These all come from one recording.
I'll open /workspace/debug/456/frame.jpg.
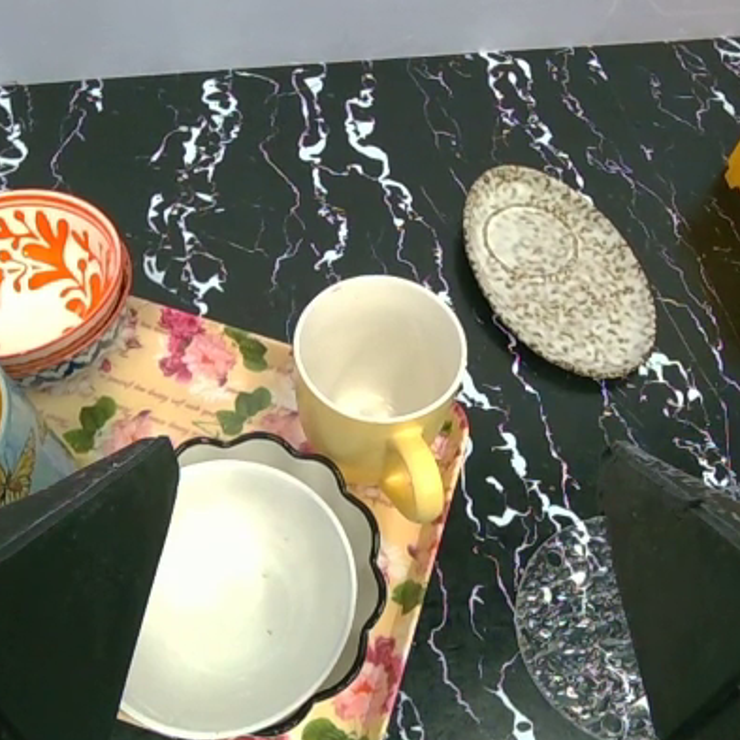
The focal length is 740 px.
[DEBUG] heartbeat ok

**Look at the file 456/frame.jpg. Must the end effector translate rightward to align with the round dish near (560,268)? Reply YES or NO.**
YES

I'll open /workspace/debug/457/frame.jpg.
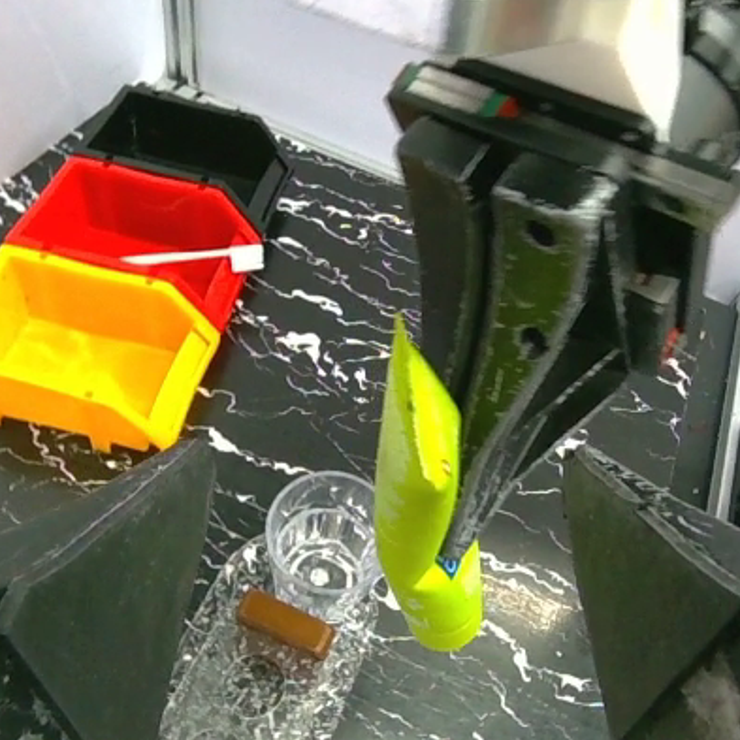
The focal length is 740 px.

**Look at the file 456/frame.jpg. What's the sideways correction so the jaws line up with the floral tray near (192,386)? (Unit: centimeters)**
left 11.7 cm

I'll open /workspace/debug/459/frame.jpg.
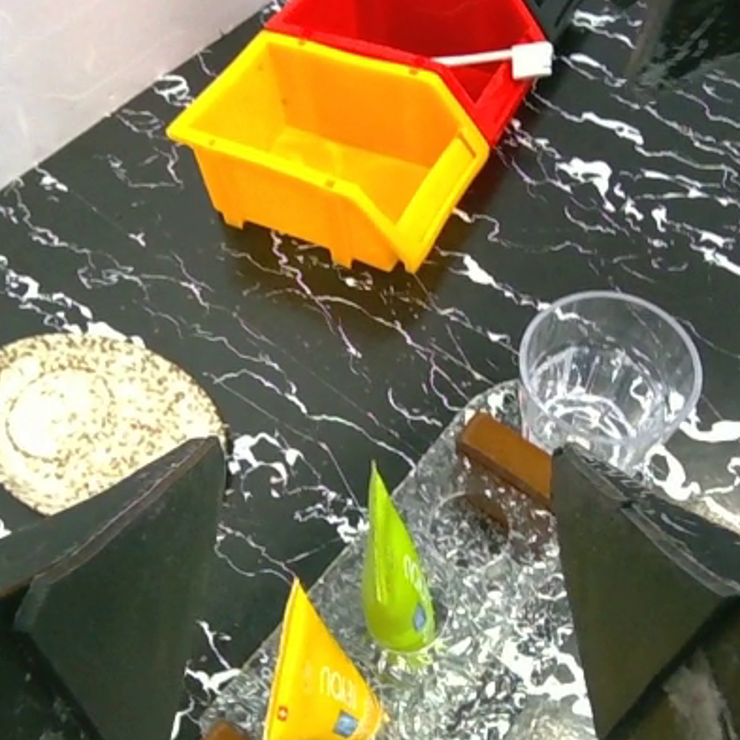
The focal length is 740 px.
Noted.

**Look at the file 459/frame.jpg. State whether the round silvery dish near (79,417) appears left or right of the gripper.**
left

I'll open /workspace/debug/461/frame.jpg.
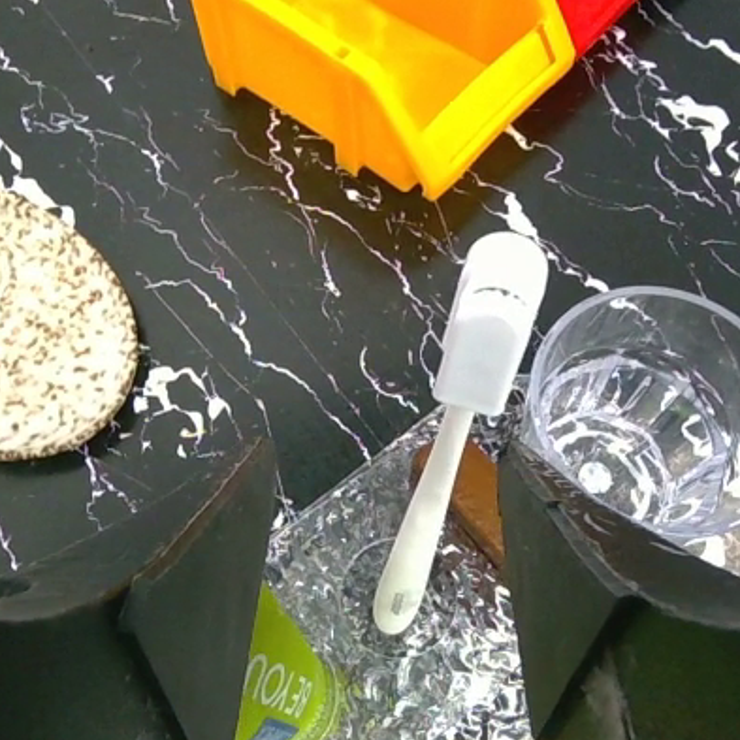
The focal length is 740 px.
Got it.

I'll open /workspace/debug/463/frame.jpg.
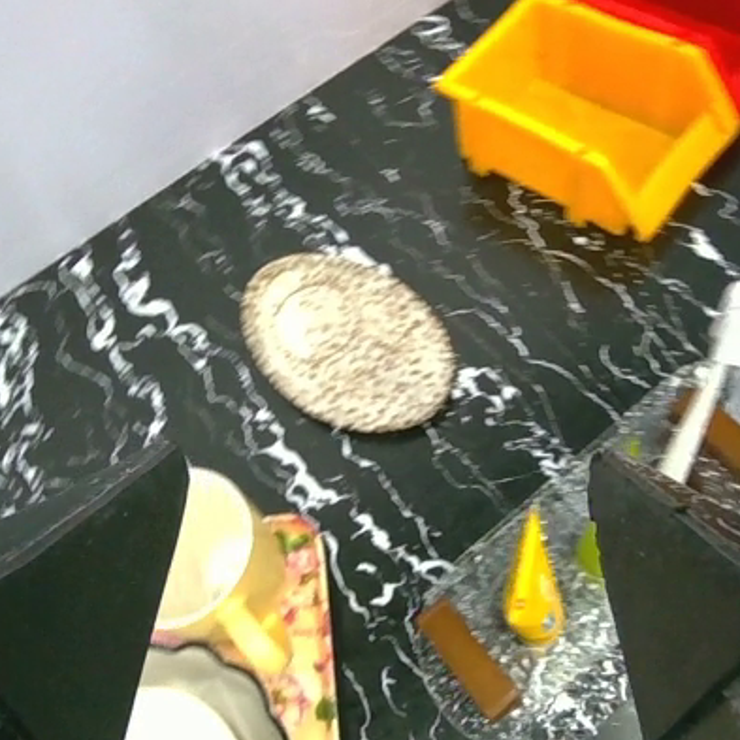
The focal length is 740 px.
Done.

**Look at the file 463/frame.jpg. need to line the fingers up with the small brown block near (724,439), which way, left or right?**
right

